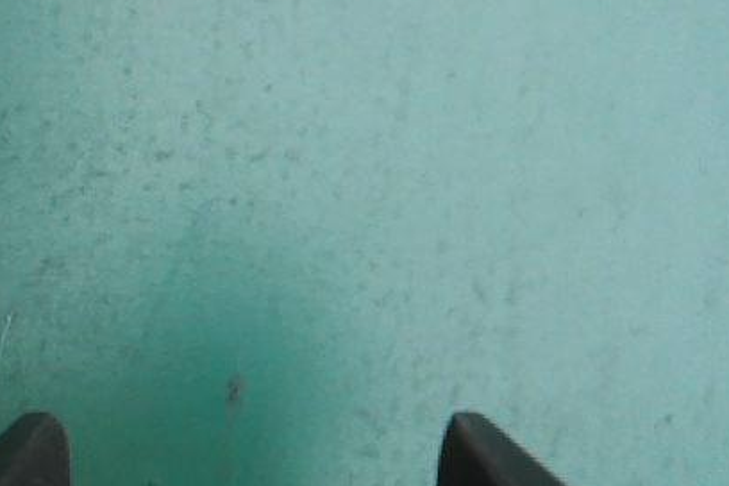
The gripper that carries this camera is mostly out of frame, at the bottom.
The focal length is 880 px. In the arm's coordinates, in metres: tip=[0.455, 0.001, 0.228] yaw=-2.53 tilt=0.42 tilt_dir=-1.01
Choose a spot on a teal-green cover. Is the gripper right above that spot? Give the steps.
Teal-green cover: pixel (258, 125)
Spot straight below the gripper: (228, 376)
Error right in the picture: about 0.008 m
Error up in the picture: about 0.077 m
Picture right, in the arm's axes = (cos(yaw), sin(yaw)) = (cos(-2.53), sin(-2.53)) = (-0.819, -0.574)
Picture up, in the arm's axes = (-sin(yaw), cos(yaw)) = (0.574, -0.819)
Move = error right * picture right + error up * picture up = 0.008 * (-0.819, -0.574) + 0.077 * (0.574, -0.819) = (0.038, -0.068) m
New position = tip + move = (0.455, 0.001) + (0.038, -0.068) = (0.493, -0.067) m
Distance to move = sqrt(0.038^2 + (-0.068)^2) = 0.078 m
Lined up (within 0.02 m)? 0.078 >= 0.02, so no
